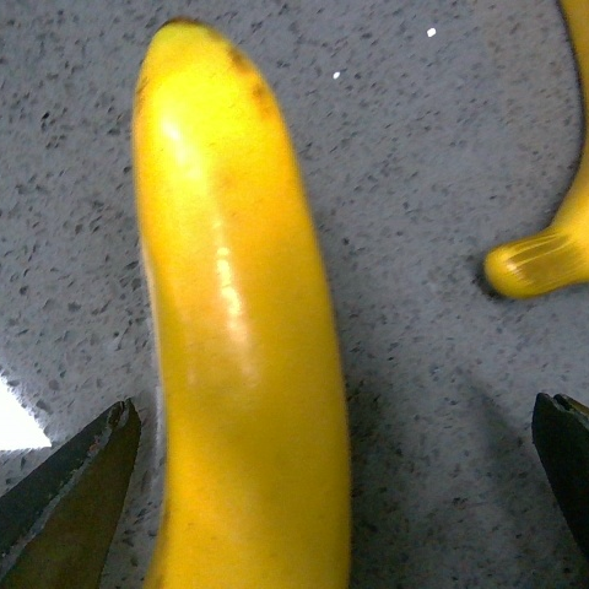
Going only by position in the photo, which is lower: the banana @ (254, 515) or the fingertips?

the banana @ (254, 515)

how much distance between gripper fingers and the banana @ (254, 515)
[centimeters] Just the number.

2.7

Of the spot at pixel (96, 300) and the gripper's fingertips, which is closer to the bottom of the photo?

the gripper's fingertips

